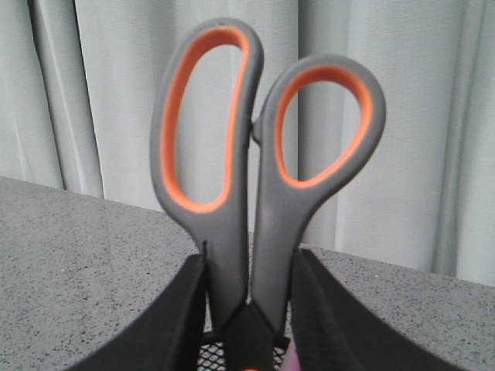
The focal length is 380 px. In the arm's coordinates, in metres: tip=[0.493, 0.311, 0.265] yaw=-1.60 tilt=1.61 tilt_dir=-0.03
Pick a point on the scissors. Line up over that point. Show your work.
Scissors: pixel (248, 305)
Going straight down, the gripper lands at: (252, 280)
Gap right in the picture ~ -0.001 m
Gap up in the picture ~ -0.012 m
Picture right, in the arm's axes = (cos(yaw), sin(yaw)) = (cos(-1.60), sin(-1.60)) = (-0.029, -1.000)
Picture up, in the arm's axes = (-sin(yaw), cos(yaw)) = (1.000, -0.029)
Move = gap right * picture right + gap up * picture up = -0.001 * (-0.029, -1.000) + (-0.012) * (1.000, -0.029) = (-0.012, 0.001) m
Target = tip + move = (0.493, 0.311) + (-0.012, 0.001) = (0.481, 0.312) m
Distance to move = sqrt((-0.012)**2 + 0.001**2) = 0.012 m
Lined up before the move (within 0.02 m)? 0.012 < 0.02, so yes
